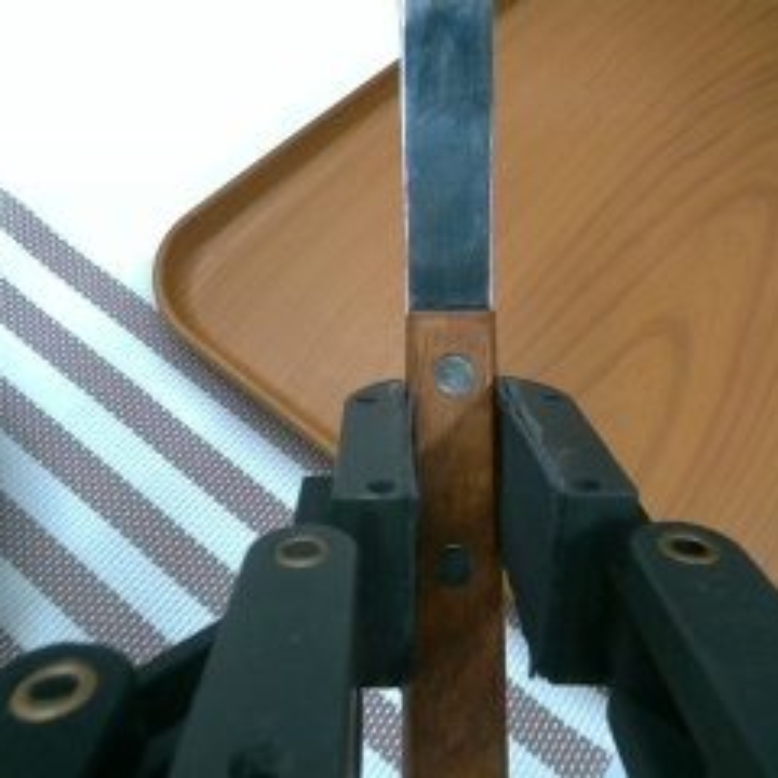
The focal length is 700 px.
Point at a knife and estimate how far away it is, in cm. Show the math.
Location: (455, 692)
Opposite edges: (410, 389), (491, 389)
Span in pixels = 491 - 410 = 81 px
Physical span ≈ 1.1 cm
Depth = focal length · physical span / span in pixels = 700 · 1.1 / 81 = 9.5 cm
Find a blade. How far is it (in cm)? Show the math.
Location: (445, 30)
Opposite edges: (406, 155), (491, 155)
Span in pixels = 491 - 406 = 85 px
Physical span ≈ 1.1 cm
Depth = focal length · physical span / span in pixels = 700 · 1.1 / 85 = 9.1 cm
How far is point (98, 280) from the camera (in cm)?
22.4
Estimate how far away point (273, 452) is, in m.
0.201
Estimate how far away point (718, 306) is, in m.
0.243
